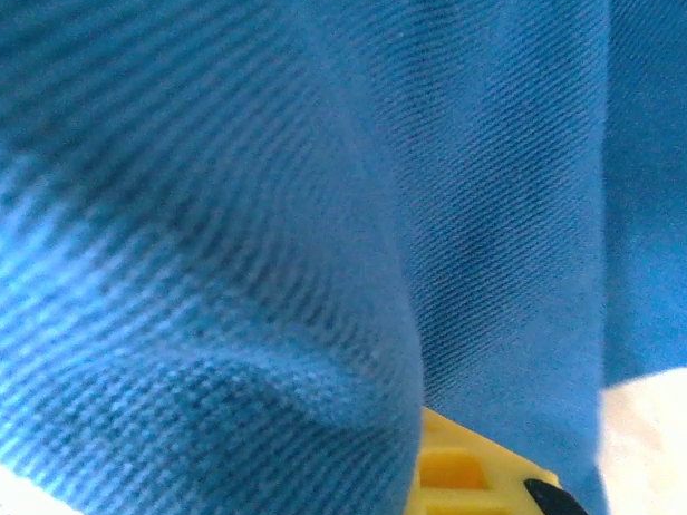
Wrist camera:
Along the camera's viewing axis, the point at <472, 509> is 5.7 cm out.
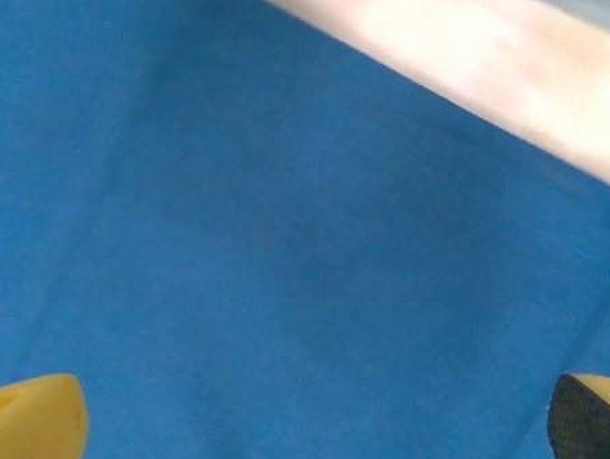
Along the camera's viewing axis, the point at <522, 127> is 18.5 cm out.
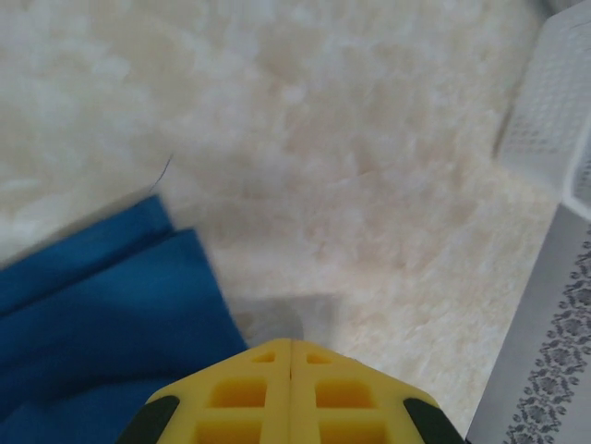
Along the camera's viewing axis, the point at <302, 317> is 36.2 cm out.
